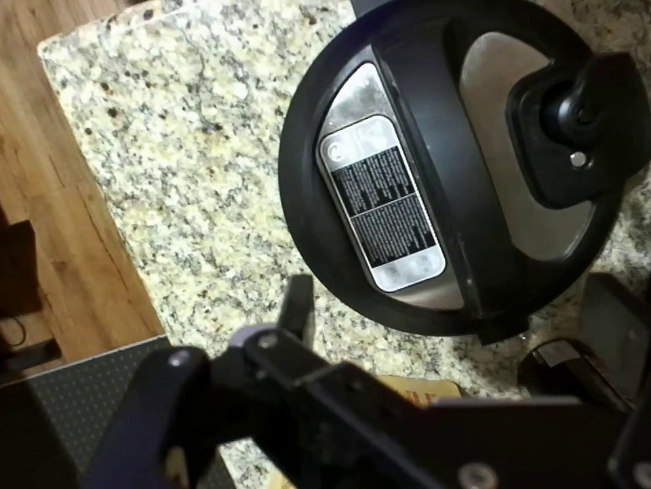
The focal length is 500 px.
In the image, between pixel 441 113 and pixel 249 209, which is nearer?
pixel 441 113

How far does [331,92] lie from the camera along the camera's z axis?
0.294 meters

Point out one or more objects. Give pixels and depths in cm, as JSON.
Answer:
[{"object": "lid", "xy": [463, 166], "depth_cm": 24.6}]

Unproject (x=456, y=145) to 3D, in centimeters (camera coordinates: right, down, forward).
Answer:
(6.5, -5.0, 24.5)

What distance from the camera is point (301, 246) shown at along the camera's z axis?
0.328 m

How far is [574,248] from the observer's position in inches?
12.08

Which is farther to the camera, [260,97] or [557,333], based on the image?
[557,333]

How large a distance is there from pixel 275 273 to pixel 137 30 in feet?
0.610

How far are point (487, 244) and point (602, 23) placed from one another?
0.181m

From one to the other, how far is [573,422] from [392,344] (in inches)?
11.65

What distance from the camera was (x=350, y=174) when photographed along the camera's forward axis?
302mm

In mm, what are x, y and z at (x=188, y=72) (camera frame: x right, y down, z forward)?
(-90, -115, 338)

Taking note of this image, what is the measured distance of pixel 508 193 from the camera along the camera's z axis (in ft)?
0.970

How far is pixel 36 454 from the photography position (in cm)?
146.9

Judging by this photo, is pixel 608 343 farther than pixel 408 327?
No

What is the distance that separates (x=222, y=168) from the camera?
0.354m

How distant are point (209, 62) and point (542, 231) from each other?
24.2 cm

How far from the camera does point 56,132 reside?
122.3 centimetres
